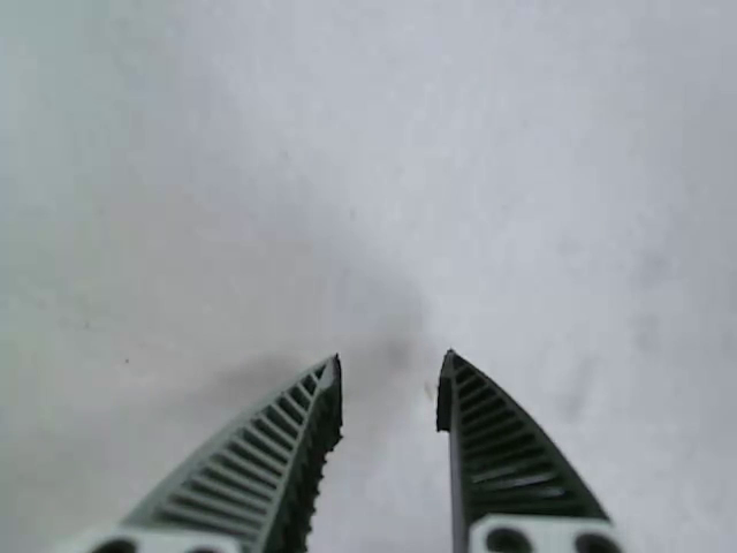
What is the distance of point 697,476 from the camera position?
0.138 metres

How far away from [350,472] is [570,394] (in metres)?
0.061

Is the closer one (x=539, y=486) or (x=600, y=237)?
(x=539, y=486)

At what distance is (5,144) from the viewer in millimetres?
136

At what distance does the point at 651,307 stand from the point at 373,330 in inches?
2.90

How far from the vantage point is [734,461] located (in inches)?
5.42

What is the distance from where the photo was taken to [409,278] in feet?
0.449

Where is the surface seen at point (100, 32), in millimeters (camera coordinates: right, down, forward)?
(-70, -64, 137)

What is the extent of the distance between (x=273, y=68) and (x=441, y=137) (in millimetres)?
48

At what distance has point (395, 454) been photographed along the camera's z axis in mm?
136

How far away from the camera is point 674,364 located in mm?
138

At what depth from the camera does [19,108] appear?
0.136m

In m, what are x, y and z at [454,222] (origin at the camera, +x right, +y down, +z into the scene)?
(0.023, -0.014, 0.138)

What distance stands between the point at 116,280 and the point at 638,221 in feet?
0.452

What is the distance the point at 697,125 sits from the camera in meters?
0.139

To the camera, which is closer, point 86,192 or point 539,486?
point 539,486

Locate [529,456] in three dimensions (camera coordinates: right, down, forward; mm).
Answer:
(26, 29, 84)

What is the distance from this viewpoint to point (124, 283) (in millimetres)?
136

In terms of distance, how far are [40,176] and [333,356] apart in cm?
8.9

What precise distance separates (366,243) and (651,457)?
9.4 cm
